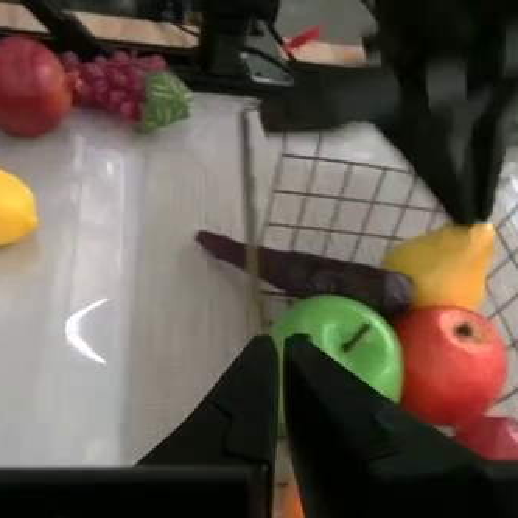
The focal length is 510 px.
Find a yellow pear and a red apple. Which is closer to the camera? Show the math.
Yellow pear: at (442, 257), depth ≈ 31.9 cm
Red apple: at (17, 80), depth ≈ 40.9 cm
Depths: 31.9 < 40.9
Closer: yellow pear
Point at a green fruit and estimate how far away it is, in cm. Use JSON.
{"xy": [329, 318], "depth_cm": 27.7}
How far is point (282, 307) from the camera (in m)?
0.368
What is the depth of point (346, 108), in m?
0.186
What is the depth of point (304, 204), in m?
0.445
